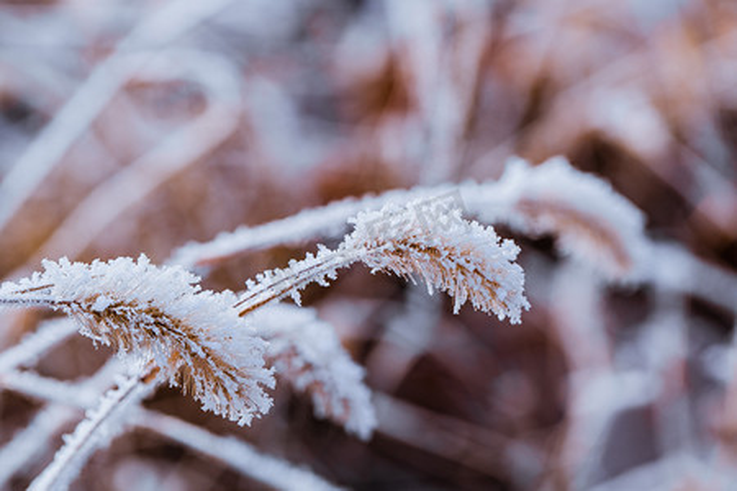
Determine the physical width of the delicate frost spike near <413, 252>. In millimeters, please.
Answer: 17mm
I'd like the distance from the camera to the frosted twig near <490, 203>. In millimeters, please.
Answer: 255mm
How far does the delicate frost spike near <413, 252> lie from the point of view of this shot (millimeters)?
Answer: 202mm
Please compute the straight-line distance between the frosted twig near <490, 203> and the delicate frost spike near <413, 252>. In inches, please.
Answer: 2.3in
